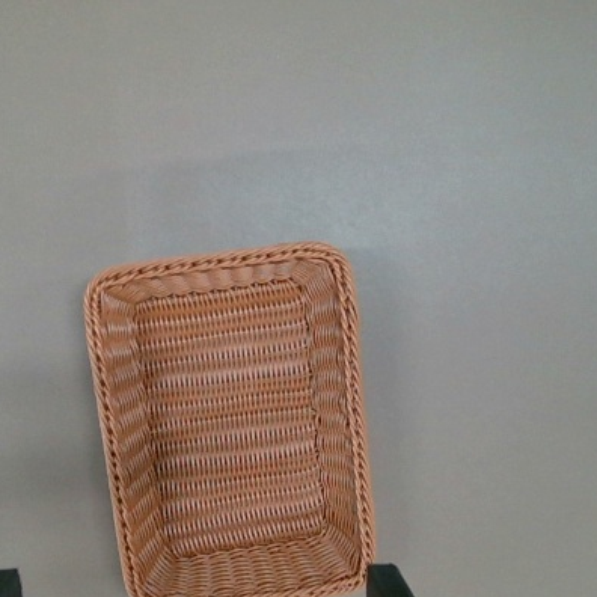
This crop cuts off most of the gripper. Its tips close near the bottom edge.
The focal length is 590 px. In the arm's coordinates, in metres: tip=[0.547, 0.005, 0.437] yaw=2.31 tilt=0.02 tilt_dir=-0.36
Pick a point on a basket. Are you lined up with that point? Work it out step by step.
Basket: at (225, 362)
Where the gripper would land: (226, 370)
Error right in the picture ~ -0.001 m
Error up in the picture ~ 0.008 m
Picture right, in the arm's axes = (cos(yaw), sin(yaw)) = (cos(2.31), sin(2.31)) = (-0.674, 0.739)
Picture up, in the arm's axes = (-sin(yaw), cos(yaw)) = (-0.739, -0.674)
Move = error right * picture right + error up * picture up = -0.001 * (-0.674, 0.739) + 0.008 * (-0.739, -0.674) = (-0.005, -0.006) m
New position = tip + move = (0.547, 0.005) + (-0.005, -0.006) = (0.542, -0.001) m
Length of the move = sqrt((-0.005)**2 + (-0.006)**2) = 0.008 m
Lined up (within 0.02 m)? 0.008 < 0.02, so yes
